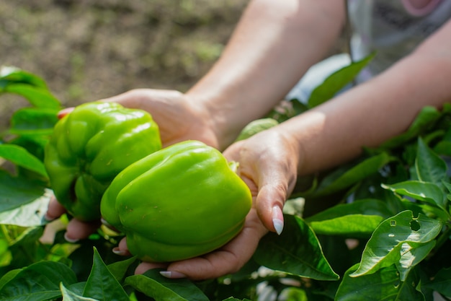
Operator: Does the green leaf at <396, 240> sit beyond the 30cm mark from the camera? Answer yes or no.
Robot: Yes
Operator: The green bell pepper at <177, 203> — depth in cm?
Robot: Approximately 56.9cm
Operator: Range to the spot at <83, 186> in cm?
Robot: Approximately 63.8cm
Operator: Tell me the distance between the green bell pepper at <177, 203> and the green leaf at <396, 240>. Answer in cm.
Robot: Approximately 14.9cm
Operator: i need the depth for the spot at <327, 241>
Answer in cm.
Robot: Approximately 65.5cm
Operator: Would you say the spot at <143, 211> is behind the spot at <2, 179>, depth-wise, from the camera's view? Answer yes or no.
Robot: No
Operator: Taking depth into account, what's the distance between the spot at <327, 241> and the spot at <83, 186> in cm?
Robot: Approximately 19.6cm
